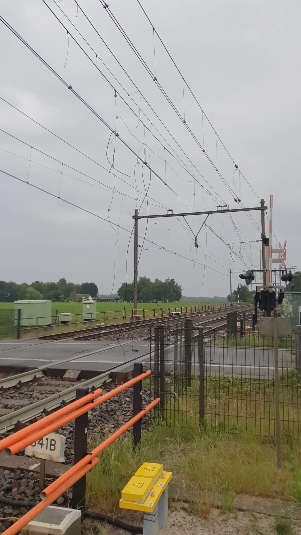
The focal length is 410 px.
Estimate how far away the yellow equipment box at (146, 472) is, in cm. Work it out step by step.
Opposite edges: (140, 466), (160, 475)
Physical span: about 20.6 cm
Apparent span = sqrt((160 - 140)^2 + (475 - 466)^2) = 22 px
Depth = focal length * physical span / apparent span = 410 * 20.6 / 22 = 383.9 cm
